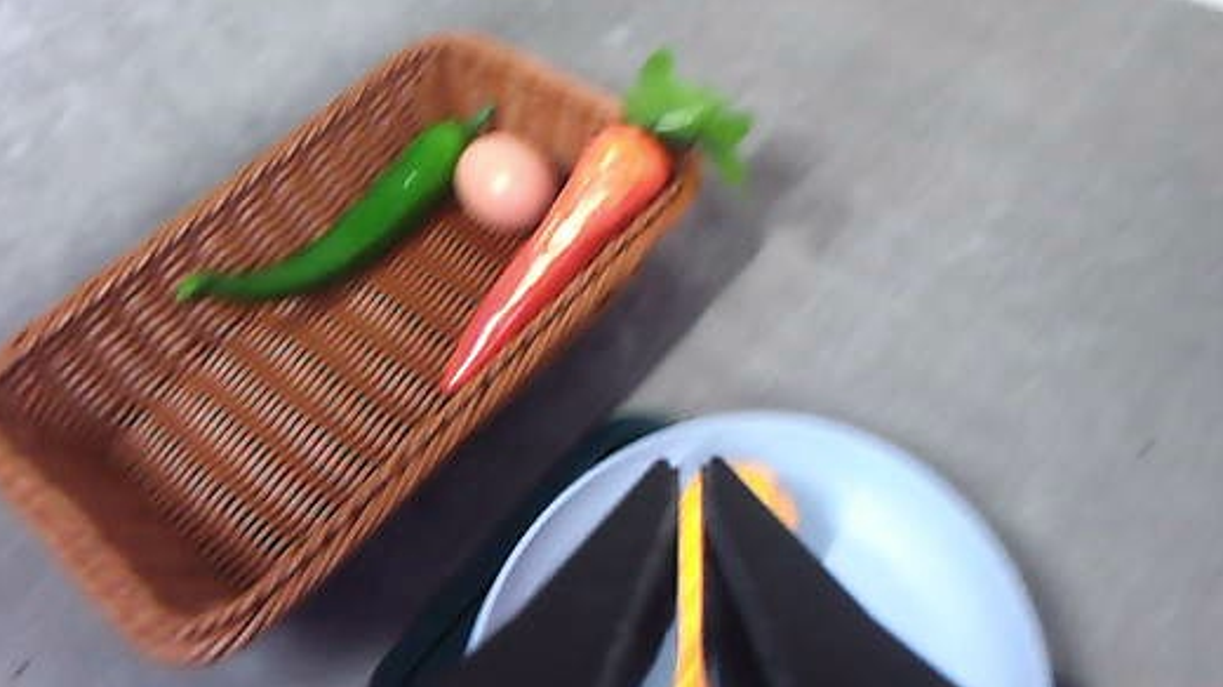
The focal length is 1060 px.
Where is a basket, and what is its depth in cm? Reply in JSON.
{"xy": [196, 452], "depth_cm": 46.8}
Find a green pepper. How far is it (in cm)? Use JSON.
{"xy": [349, 241], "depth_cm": 51.5}
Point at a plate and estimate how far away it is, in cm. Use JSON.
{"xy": [899, 568], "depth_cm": 40.1}
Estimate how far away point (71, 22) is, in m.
0.73
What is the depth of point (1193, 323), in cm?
47.0
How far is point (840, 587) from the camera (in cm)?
8.9
